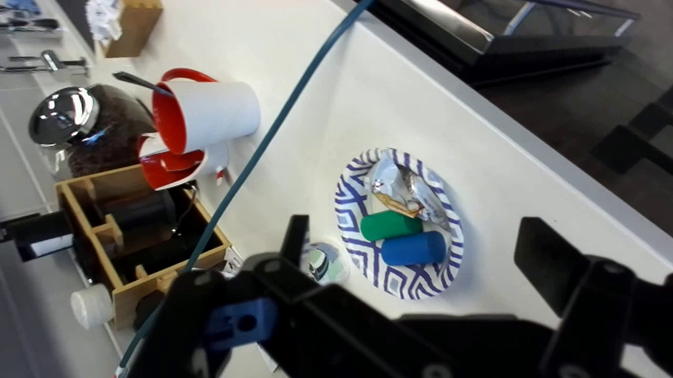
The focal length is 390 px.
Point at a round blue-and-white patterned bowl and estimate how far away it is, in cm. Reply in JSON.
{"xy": [410, 281], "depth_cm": 38.6}
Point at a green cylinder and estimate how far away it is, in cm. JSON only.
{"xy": [386, 224], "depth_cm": 38.7}
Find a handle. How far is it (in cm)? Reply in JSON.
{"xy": [179, 72], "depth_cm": 53.7}
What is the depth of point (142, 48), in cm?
73.2
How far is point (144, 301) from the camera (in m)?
0.61
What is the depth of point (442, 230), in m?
0.37
